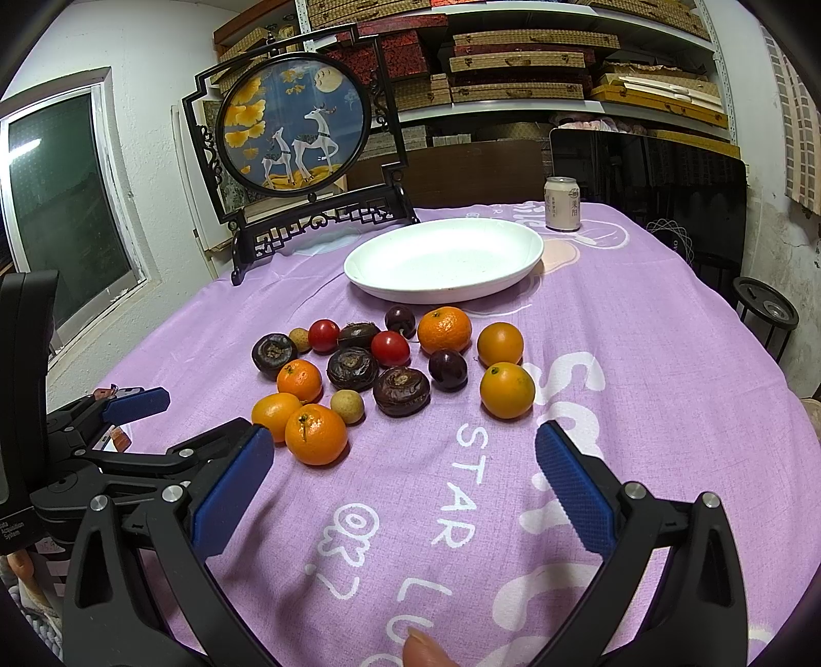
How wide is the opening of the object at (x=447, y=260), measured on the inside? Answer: 244 mm
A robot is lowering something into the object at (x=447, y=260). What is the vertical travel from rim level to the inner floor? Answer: 30 mm
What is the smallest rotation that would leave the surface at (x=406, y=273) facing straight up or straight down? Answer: 1°
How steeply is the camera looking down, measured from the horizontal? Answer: 34°
